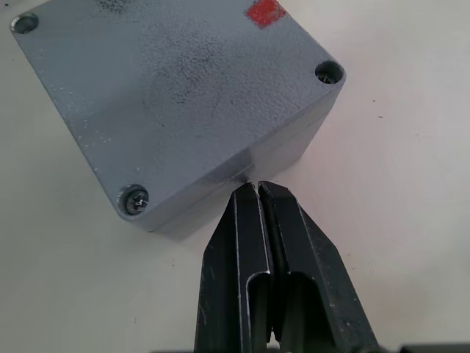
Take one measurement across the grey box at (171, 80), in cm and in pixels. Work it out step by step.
True span ~ 7.7 cm
Endpoints: (74, 138), (286, 14)
Apparent span = sqrt((286 - 74)**2 + (138 - 14)**2) = 246 px
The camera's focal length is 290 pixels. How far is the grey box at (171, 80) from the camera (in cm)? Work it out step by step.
Depth = focal length * true span / apparent span = 290 * 7.7 / 246 = 9.1 cm
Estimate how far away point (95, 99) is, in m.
0.09
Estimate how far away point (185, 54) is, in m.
0.09
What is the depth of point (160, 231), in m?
0.11
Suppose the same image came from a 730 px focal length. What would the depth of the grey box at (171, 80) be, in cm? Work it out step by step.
Depth = focal length * true span / apparent span = 730 * 7.7 / 246 = 22.8 cm
